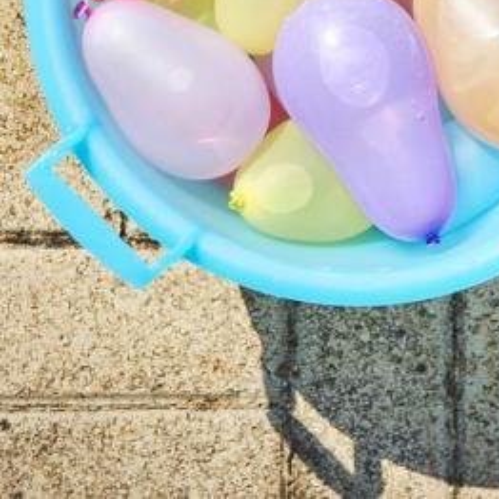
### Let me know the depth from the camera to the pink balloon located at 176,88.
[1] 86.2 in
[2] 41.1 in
[2]

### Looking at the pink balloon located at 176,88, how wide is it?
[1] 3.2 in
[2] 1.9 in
[1]

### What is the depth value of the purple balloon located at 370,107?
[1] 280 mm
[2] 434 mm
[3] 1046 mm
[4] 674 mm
[3]

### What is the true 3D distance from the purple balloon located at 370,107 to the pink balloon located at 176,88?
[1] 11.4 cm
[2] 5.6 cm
[1]

